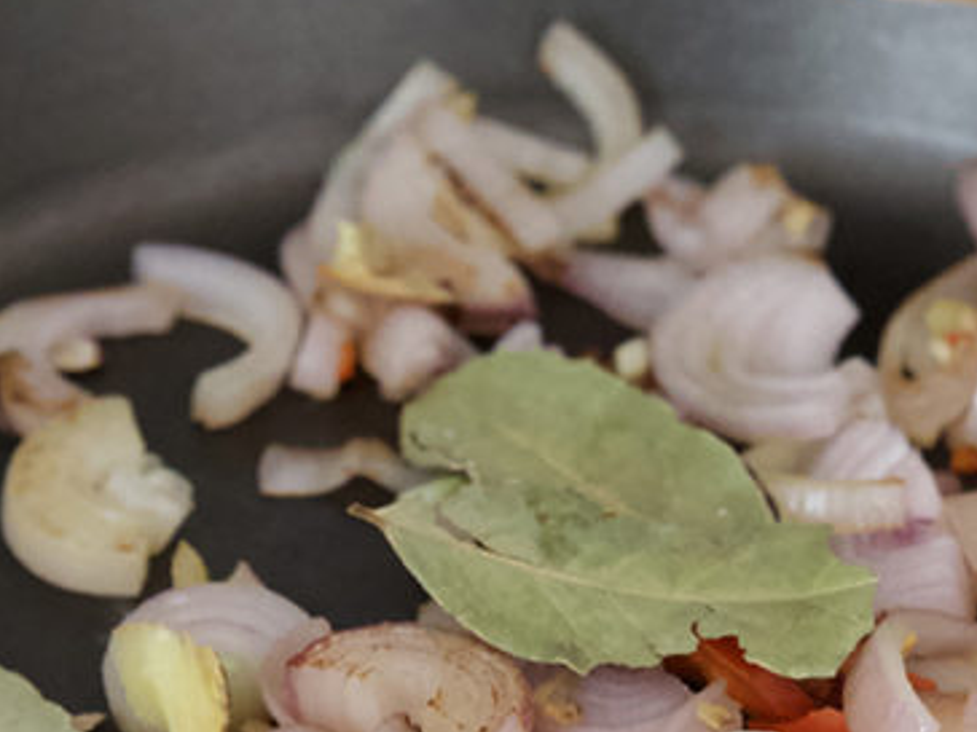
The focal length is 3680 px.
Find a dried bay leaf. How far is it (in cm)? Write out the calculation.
Pixel: (605, 529)
Edge pixels: (401, 435), (870, 628)
Size in the image = sqrt((870 - 401)**2 + (628 - 435)**2) = 507 px
Physical size ~ 5.9 cm
Distance = focal length * physical size / size in the image = 3680 * 5.9 / 507 = 42.8 cm
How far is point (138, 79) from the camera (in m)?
0.51
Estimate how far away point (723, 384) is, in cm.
47.3
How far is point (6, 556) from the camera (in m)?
0.47
